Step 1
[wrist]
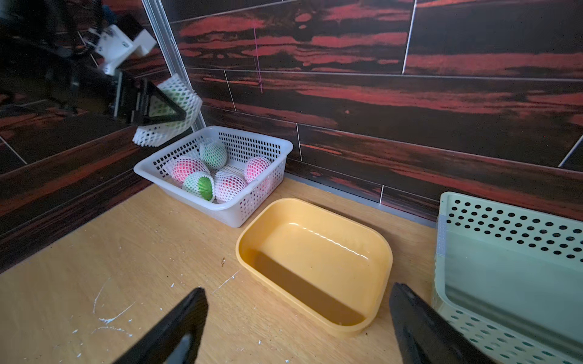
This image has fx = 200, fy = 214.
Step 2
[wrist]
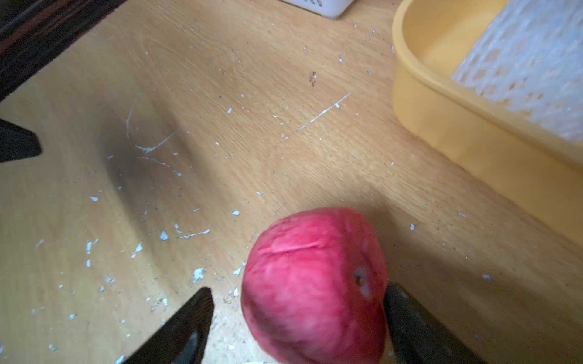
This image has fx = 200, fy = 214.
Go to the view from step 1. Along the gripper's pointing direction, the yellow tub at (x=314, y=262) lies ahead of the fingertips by 8 inches.
